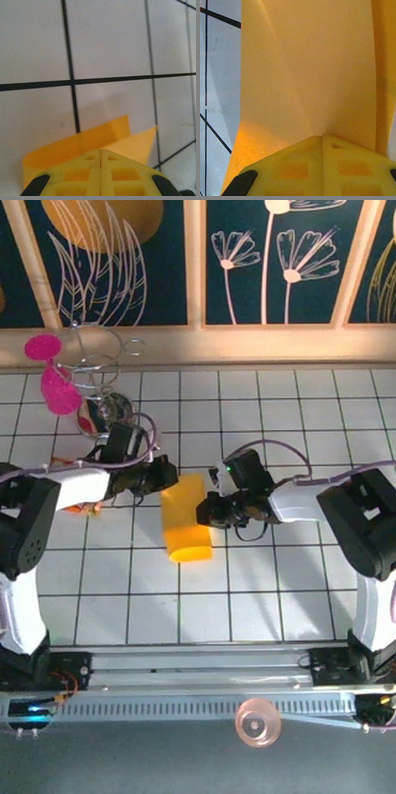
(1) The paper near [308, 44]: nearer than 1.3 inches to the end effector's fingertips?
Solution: No.
